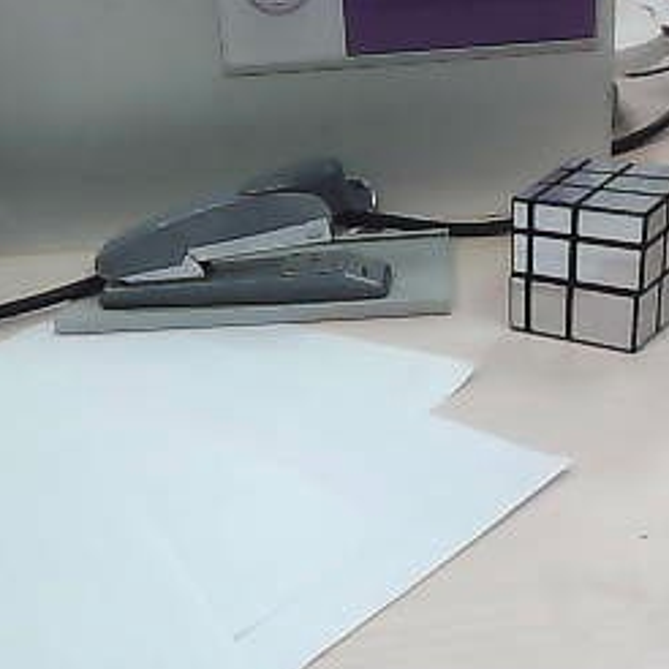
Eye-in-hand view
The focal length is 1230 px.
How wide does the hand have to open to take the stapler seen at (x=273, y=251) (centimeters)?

It's about 6.1cm across.

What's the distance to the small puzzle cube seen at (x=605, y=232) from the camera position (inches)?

18.8in, roughly.

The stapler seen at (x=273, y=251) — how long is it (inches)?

Approximately 6.2in.

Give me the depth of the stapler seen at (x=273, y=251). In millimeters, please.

It's about 561mm away.

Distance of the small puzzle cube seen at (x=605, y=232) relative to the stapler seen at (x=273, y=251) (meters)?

The distance is about 0.156m.

